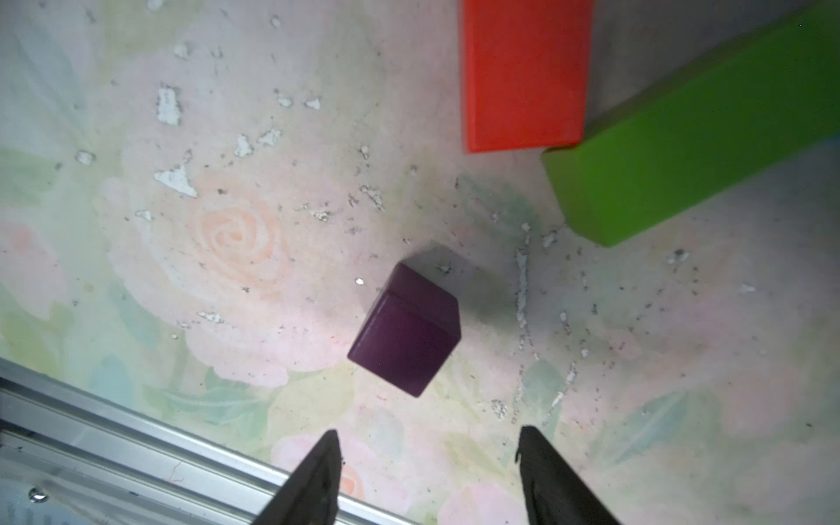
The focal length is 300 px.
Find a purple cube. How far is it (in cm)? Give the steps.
Pixel: (409, 336)
Edges: (371, 309), (449, 354)
Apparent size = √((449 − 371)² + (354 − 309)²) = 90 px
Real size ≈ 2.9 cm
Depth = focal length × real size ÷ apparent size = 300 × 2.9 ÷ 90 = 9.7 cm
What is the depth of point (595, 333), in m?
0.126
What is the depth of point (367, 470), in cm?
15.8
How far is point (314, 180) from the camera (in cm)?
11.1
